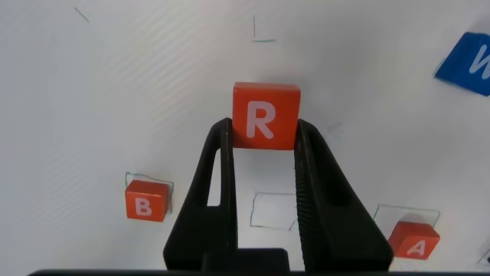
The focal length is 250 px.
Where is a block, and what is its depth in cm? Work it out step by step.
Position in the image: (266, 102)
Opposite edges: (233, 114), (297, 117)
Apparent span = sqrt((297 - 233)^2 + (117 - 114)^2) = 64 px
Physical span ≈ 2.9 cm
Depth = focal length * physical span / apparent span = 250 * 2.9 / 64 = 11.3 cm
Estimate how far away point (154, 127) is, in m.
0.184
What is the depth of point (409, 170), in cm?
19.5
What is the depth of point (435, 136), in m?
0.181
